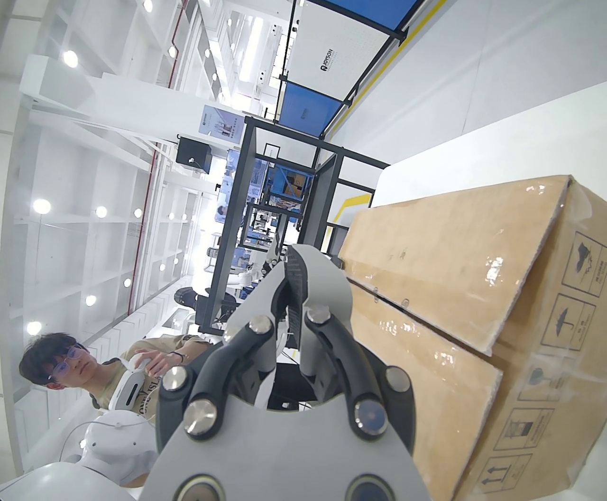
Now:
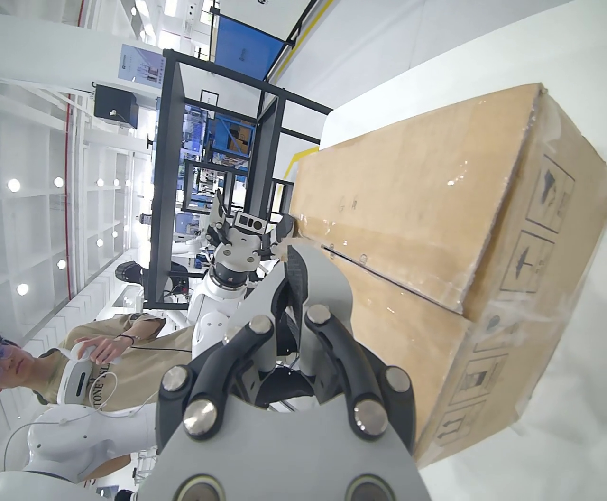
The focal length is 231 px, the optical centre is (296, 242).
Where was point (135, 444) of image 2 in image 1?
hidden
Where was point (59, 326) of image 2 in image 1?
[114, 338]
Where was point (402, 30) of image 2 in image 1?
[454, 89]
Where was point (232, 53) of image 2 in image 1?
[295, 112]
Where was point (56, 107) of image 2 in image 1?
[144, 152]
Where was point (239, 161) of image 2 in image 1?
[292, 203]
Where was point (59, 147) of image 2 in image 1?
[143, 184]
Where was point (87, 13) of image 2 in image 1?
[177, 77]
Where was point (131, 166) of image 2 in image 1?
[198, 204]
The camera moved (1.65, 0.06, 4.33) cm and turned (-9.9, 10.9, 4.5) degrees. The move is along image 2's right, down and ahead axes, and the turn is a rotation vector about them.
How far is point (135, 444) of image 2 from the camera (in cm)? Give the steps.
Match in image 1: hidden, so can't triangulate
Estimated depth ≈ 42.5 cm
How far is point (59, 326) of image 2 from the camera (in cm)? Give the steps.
Match in image 1: (114, 338)
Lens distortion: too large to triangulate
Estimated depth ≈ 341.3 cm
